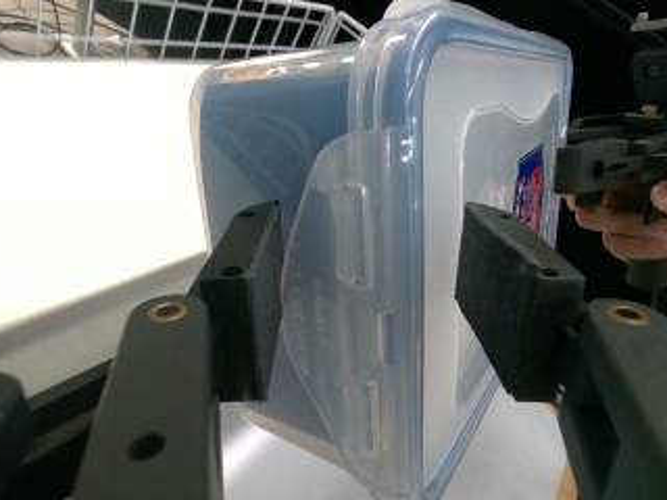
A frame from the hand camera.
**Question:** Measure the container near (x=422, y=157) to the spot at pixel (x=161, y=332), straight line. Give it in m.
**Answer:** 0.068

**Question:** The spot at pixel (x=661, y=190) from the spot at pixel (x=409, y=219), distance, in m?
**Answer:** 0.203

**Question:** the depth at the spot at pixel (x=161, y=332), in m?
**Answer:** 0.069

